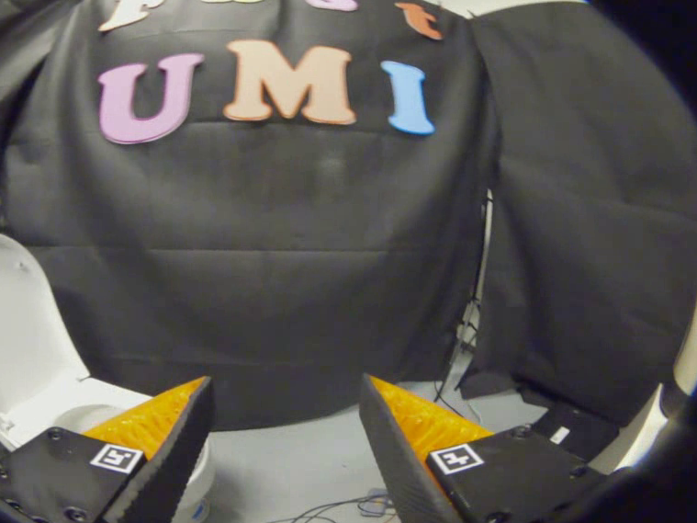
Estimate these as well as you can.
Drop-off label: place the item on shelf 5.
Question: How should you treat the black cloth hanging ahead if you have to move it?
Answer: Move it gently so it doesn't get pulled down and the letters stay attached.

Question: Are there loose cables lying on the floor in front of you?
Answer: Yes, some thin dark cables are lying on the floor.

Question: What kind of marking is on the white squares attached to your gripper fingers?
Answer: Black-and-white square marker patterns

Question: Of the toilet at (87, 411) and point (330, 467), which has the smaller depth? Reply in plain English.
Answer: The toilet at (87, 411), it seems.

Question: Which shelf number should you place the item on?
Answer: Shelf 5

